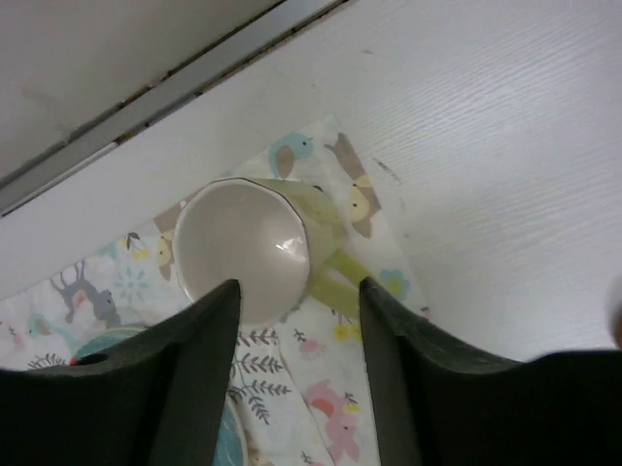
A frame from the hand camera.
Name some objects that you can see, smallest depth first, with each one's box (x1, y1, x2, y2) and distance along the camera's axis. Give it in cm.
- pale green mug: [173, 178, 370, 329], 20.4 cm
- animal print placemat: [0, 116, 427, 466], 33.1 cm

